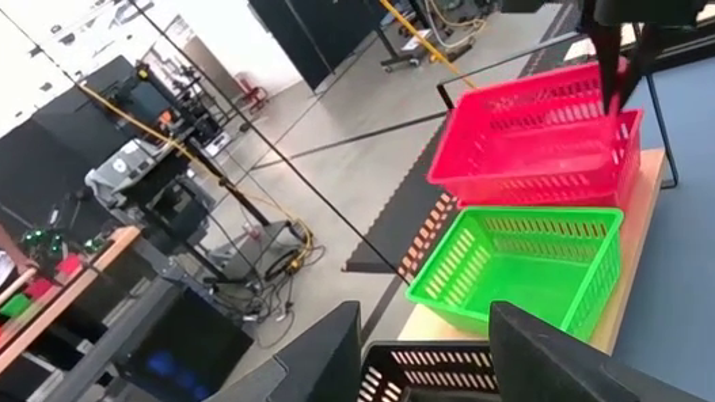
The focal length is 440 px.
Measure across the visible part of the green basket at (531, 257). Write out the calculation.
Actual size ≈ 16.0 cm
Edge pixels: (424, 265), (617, 275)
Size in the image = sqrt((617 - 424)^2 + (275 - 265)^2) = 193 px
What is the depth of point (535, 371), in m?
0.079
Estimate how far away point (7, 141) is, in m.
2.944
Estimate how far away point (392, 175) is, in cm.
319.6
